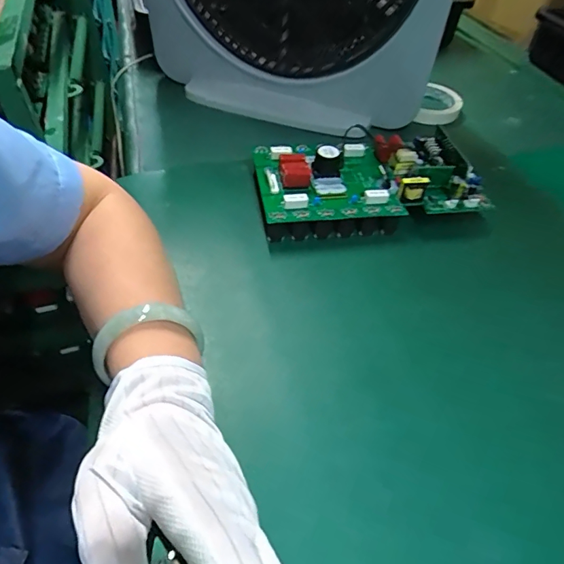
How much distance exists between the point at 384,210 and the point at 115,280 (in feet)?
0.84

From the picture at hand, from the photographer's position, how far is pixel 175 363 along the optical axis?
0.26 metres

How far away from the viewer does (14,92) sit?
0.37 meters

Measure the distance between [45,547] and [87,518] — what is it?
203 mm

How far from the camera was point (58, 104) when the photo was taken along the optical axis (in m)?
0.55

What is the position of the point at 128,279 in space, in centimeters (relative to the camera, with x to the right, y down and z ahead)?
(-10.4, -0.2, 29.3)

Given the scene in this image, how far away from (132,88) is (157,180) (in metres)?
0.21

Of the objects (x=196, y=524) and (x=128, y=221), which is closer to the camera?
(x=196, y=524)

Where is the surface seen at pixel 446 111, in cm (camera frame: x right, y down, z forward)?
(22.8, -23.5, 59.9)

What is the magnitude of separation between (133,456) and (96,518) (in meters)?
0.03

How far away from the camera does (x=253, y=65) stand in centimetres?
56.1

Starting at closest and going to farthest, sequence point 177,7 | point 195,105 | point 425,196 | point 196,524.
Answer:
point 196,524
point 425,196
point 177,7
point 195,105

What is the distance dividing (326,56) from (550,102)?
368mm

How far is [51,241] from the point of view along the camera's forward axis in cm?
30.4

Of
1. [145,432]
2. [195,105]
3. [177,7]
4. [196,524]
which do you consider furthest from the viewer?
[195,105]

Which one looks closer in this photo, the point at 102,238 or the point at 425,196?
the point at 102,238

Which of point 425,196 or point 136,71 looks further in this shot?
point 136,71

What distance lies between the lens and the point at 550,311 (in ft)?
1.31

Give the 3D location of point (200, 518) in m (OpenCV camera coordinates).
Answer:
(-0.032, 0.092, 0.169)

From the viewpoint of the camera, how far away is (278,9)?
1.673 feet

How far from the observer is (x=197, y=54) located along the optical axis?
56.3cm

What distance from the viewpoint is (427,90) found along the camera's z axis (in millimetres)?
653

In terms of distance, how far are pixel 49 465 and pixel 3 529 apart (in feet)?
0.24
